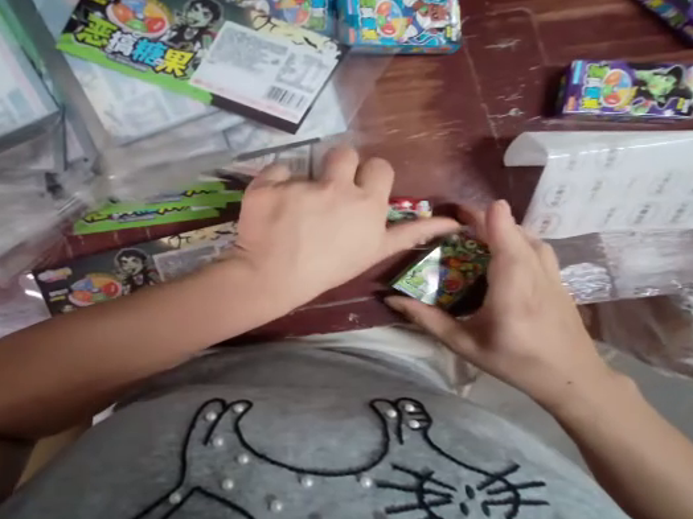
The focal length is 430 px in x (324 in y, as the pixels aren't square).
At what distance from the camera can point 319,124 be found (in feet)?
0.972

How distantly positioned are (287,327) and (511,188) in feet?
0.710

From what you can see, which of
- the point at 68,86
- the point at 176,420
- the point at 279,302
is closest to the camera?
the point at 176,420

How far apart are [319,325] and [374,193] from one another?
0.154 metres

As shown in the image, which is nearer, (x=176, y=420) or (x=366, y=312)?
(x=176, y=420)

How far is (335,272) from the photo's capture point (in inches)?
9.78

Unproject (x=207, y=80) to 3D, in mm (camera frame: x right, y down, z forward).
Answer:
(-93, -158, 267)

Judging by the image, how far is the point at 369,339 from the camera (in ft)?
1.205

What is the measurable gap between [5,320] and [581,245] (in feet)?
1.534

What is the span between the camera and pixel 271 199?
0.777 feet

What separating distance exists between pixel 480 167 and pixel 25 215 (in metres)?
0.350

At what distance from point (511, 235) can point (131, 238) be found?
0.890 feet

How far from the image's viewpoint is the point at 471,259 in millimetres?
321

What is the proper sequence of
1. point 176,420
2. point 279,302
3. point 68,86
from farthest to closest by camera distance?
point 68,86, point 279,302, point 176,420

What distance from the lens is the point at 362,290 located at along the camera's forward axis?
33.2cm

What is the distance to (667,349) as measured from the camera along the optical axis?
694 mm

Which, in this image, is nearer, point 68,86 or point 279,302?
point 279,302

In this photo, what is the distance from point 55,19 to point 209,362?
0.339m

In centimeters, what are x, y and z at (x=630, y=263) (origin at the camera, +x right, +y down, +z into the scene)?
(20.0, 0.3, 34.6)

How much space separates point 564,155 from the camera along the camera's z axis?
0.901ft

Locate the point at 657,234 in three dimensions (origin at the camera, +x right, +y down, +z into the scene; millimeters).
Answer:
(217, -24, 344)

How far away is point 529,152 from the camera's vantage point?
0.293 meters
